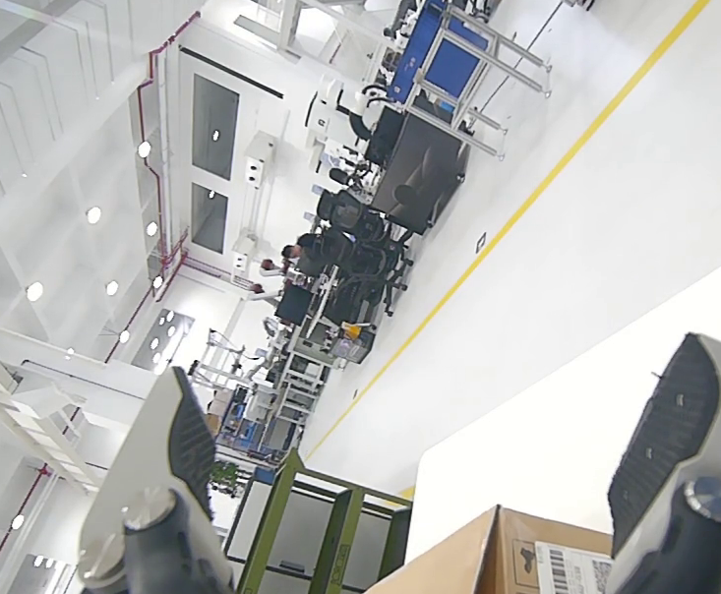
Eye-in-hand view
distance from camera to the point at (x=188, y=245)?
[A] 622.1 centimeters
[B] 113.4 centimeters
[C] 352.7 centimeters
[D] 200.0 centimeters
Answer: [A] 622.1 centimeters
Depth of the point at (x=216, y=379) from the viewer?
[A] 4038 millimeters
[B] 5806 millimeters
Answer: [B] 5806 millimeters
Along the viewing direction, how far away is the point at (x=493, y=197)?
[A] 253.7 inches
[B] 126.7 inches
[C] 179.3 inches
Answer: [B] 126.7 inches
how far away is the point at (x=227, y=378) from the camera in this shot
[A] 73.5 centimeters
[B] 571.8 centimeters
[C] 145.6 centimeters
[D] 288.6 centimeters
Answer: [B] 571.8 centimeters
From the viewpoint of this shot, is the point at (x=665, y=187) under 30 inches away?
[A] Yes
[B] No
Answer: [B] No
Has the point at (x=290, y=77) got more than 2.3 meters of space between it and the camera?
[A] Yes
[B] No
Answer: [A] Yes
